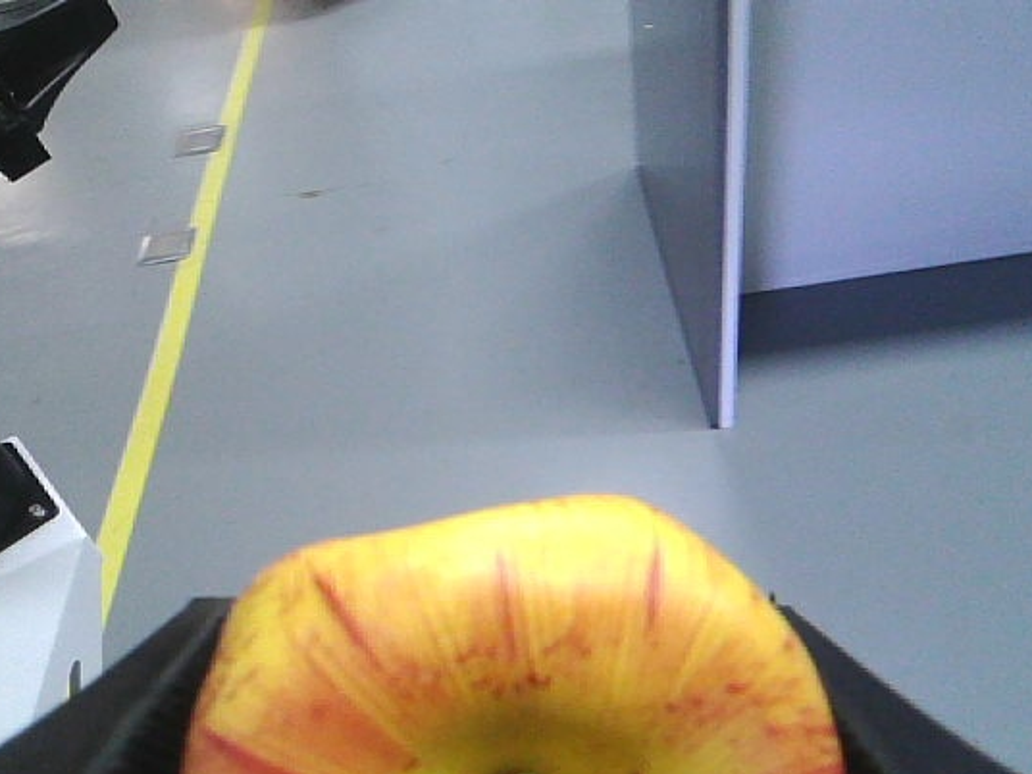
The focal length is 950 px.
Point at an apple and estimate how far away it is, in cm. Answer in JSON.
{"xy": [518, 715], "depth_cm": 8.7}
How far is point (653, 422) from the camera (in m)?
1.571
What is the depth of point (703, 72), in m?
1.229
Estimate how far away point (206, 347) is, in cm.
188.7
